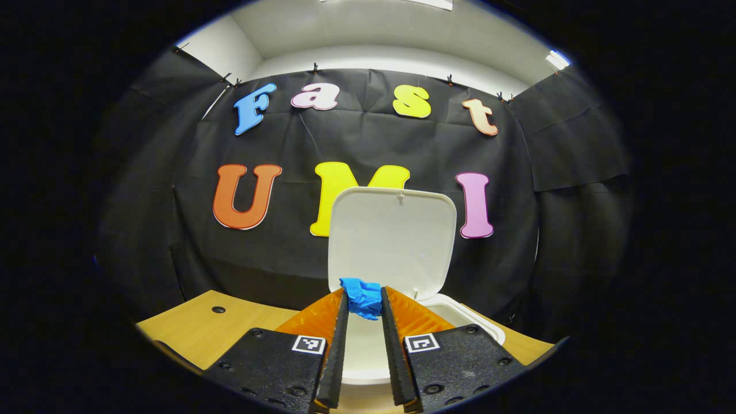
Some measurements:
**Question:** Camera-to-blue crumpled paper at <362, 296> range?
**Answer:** about 13.1 cm

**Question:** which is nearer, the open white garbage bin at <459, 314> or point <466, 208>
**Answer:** the open white garbage bin at <459, 314>

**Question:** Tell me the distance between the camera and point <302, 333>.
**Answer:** about 7.3 cm

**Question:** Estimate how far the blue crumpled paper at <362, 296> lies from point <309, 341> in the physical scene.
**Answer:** about 7.4 cm

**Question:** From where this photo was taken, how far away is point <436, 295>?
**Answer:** about 24.8 cm

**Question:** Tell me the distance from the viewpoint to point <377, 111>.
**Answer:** about 68.7 cm

